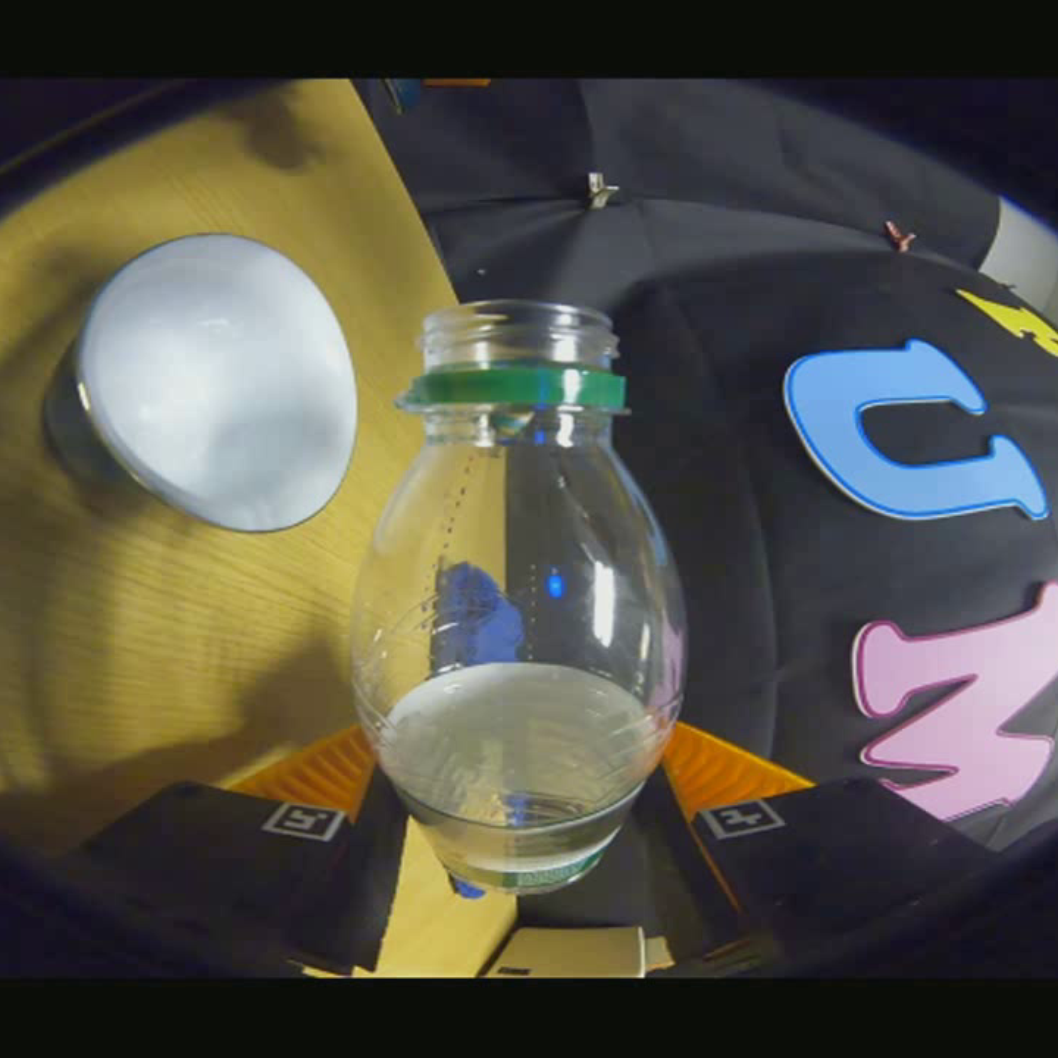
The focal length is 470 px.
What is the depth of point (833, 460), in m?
0.453
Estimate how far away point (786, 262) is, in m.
0.401
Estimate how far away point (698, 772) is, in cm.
9.4
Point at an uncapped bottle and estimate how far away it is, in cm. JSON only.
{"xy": [515, 588], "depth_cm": 7.7}
